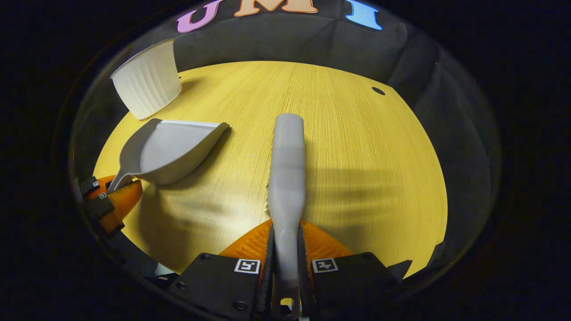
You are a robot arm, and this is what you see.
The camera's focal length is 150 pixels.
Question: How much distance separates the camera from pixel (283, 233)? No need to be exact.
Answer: 10 cm

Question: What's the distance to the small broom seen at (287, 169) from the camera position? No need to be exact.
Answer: 13 cm

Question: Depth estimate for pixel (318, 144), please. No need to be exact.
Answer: 21 cm

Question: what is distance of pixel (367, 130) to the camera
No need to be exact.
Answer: 23 cm

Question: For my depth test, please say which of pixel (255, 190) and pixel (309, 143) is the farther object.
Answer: pixel (309, 143)

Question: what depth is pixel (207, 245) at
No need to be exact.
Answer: 14 cm

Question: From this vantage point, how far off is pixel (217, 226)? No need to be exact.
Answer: 15 cm

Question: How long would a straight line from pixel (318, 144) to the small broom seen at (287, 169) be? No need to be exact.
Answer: 10 cm

